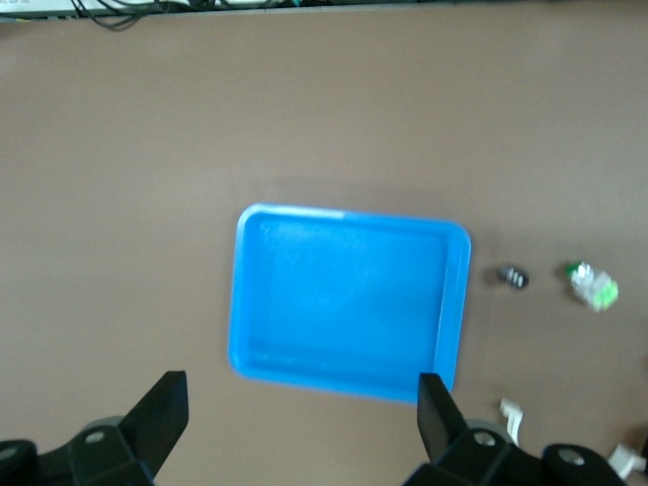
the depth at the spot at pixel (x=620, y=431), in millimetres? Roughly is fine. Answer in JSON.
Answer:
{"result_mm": 559}
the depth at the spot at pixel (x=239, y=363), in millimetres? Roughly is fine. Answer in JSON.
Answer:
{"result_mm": 601}
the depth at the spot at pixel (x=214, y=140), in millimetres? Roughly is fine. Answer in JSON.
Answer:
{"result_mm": 603}
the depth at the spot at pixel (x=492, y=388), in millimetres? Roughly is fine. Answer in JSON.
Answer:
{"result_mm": 577}
